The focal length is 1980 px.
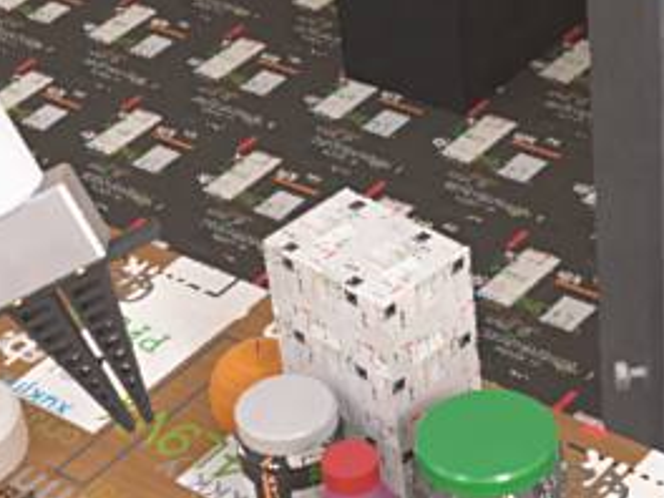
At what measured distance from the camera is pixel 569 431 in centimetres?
121.4

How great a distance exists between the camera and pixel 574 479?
1.179m

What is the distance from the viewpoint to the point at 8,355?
4.402 ft

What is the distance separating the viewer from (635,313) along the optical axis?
1989 millimetres

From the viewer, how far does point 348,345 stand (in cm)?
108.3
